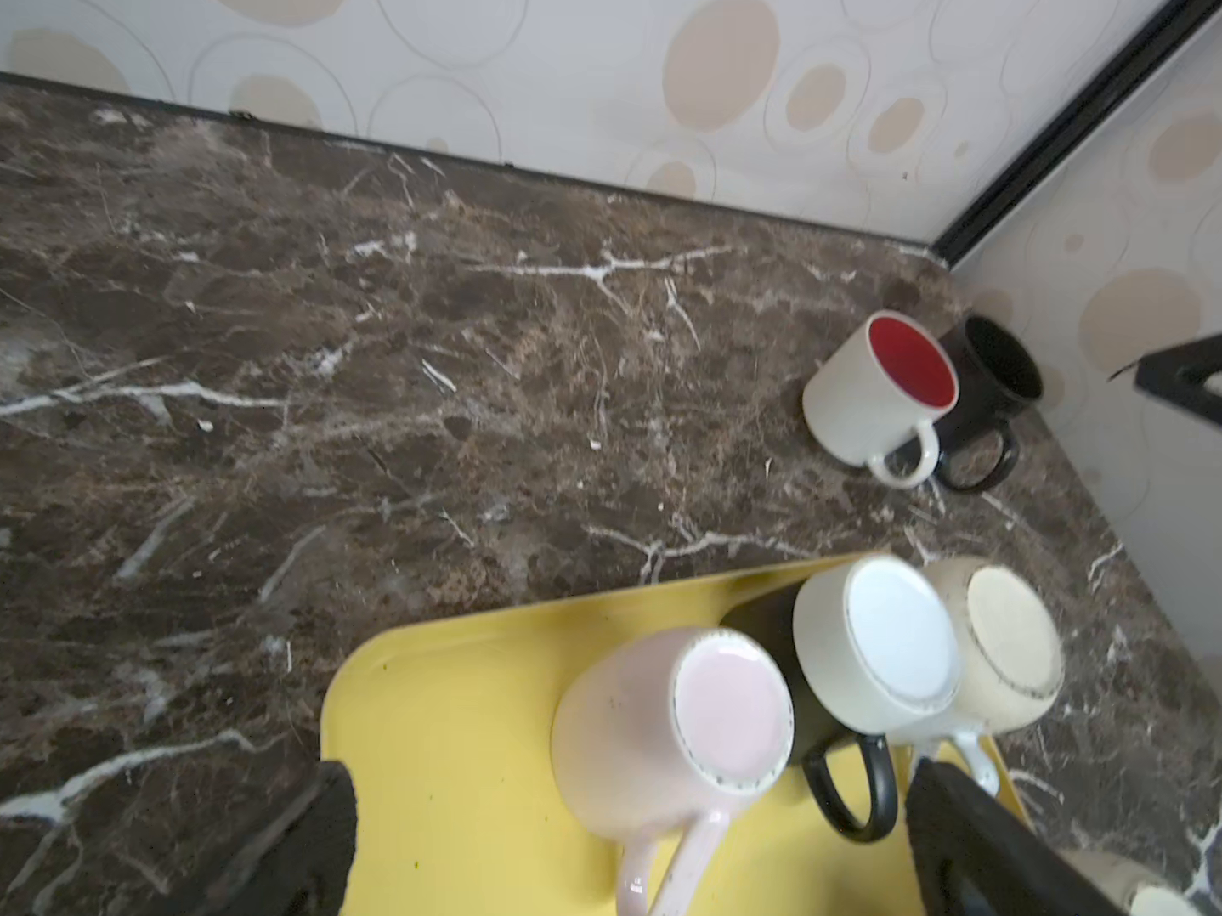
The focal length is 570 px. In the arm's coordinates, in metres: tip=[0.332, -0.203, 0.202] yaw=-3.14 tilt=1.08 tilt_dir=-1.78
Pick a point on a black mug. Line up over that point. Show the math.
Black mug: pixel (763, 618)
Going straight down, the gripper lands at: (463, 847)
Gap right in the picture: about 0.135 m
Gap up in the picture: about 0.097 m
Picture right, in the arm's axes = (cos(yaw), sin(yaw)) = (cos(-3.14), sin(-3.14)) = (-1.000, -0.002)
Picture up, in the arm's axes = (-sin(yaw), cos(yaw)) = (0.002, -1.000)
Move = gap right * picture right + gap up * picture up = 0.135 * (-1.000, -0.002) + 0.097 * (0.002, -1.000) = (-0.135, -0.097) m
New position = tip + move = (0.332, -0.203) + (-0.135, -0.097) = (0.197, -0.300) m
Length of the move = sqrt((-0.135)^2 + (-0.097)^2) = 0.166 m
Lined up before moving (within 0.02 m)? 0.166 >= 0.02, so no
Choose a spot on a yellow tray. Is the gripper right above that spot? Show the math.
Yellow tray: pixel (480, 884)
Going straight down, the gripper lands at: (463, 847)
Gap right in the picture: about 0.009 m
Gap up in the picture: about -0.012 m
Picture right, in the arm's axes = (cos(yaw), sin(yaw)) = (cos(-3.14), sin(-3.14)) = (-1.000, -0.002)
Picture up, in the arm's axes = (-sin(yaw), cos(yaw)) = (0.002, -1.000)
Move = gap right * picture right + gap up * picture up = 0.009 * (-1.000, -0.002) + (-0.012) * (0.002, -1.000) = (-0.009, 0.012) m
New position = tip + move = (0.332, -0.203) + (-0.009, 0.012) = (0.323, -0.191) m
Length of the move = sqrt((-0.009)^2 + 0.012^2) = 0.015 m
Lined up (within 0.02 m)? 0.015 < 0.02, so yes
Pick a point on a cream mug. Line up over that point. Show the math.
Cream mug: pixel (672, 732)
Going straight down, the gripper lands at: (463, 847)
Gap right in the picture: about 0.052 m
Gap up in the picture: about 0.029 m
Picture right, in the arm's axes = (cos(yaw), sin(yaw)) = (cos(-3.14), sin(-3.14)) = (-1.000, -0.002)
Picture up, in the arm's axes = (-sin(yaw), cos(yaw)) = (0.002, -1.000)
Move = gap right * picture right + gap up * picture up = 0.052 * (-1.000, -0.002) + 0.029 * (0.002, -1.000) = (-0.052, -0.029) m
New position = tip + move = (0.332, -0.203) + (-0.052, -0.029) = (0.280, -0.232) m
Length of the move = sqrt((-0.052)^2 + (-0.029)^2) = 0.060 m
Lined up before moving (within 0.02 m)? 0.060 >= 0.02, so no
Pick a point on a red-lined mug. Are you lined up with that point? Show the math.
Red-lined mug: pixel (876, 398)
Going straight down, the gripper lands at: (463, 847)
Gap right in the picture: about 0.238 m
Gap up in the picture: about 0.254 m
Picture right, in the arm's axes = (cos(yaw), sin(yaw)) = (cos(-3.14), sin(-3.14)) = (-1.000, -0.002)
Picture up, in the arm's axes = (-sin(yaw), cos(yaw)) = (0.002, -1.000)
Move = gap right * picture right + gap up * picture up = 0.238 * (-1.000, -0.002) + 0.254 * (0.002, -1.000) = (-0.237, -0.254) m
New position = tip + move = (0.332, -0.203) + (-0.237, -0.254) = (0.095, -0.457) m
Length of the move = sqrt((-0.237)^2 + (-0.254)^2) = 0.347 m
Lined up (within 0.02 m)? 0.347 >= 0.02, so no
